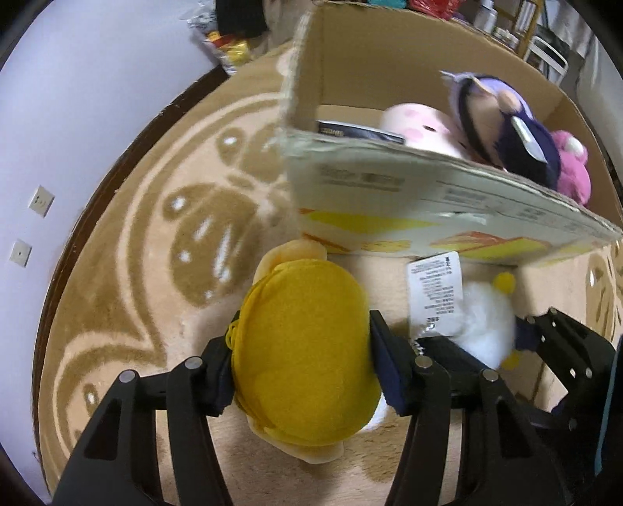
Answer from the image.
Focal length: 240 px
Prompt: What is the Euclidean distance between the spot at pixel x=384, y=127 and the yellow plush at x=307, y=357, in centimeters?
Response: 14.1 centimeters

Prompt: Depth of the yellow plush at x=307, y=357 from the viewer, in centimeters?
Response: 8.7 centimeters

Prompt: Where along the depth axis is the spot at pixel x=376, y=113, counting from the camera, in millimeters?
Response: 186 millimeters

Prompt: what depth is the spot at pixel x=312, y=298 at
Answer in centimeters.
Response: 9.6 centimeters

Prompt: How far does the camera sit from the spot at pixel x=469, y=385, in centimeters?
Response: 6.2 centimeters

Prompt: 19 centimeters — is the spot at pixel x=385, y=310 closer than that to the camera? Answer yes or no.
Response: yes

